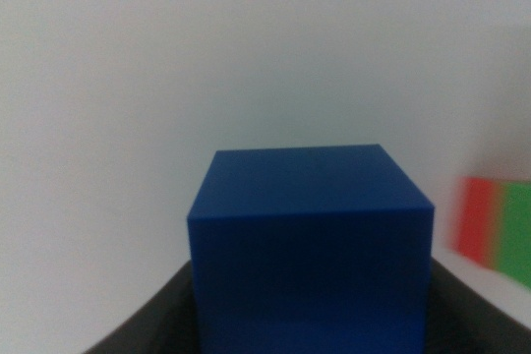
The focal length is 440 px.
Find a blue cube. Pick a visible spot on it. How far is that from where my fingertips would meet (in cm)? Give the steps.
Where the fingertips would meet: pixel (309, 293), depth ≈ 11.9 cm
Blue cube: pixel (311, 215), depth ≈ 10.1 cm
Forward = object depth - fingertip depth = 10.1 - 11.9 = -1.8 cm
Right of the fingertips ≈ 0.0 cm
Down from the fingertips ≈ -2.2 cm
Straight-line distance = √(forward² + right² + down²) = √((-1.8)² + 0.0² + (-2.2)²) = 2.8 cm
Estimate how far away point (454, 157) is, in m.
0.29
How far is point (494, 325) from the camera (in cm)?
8.1
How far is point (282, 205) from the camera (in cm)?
10.7
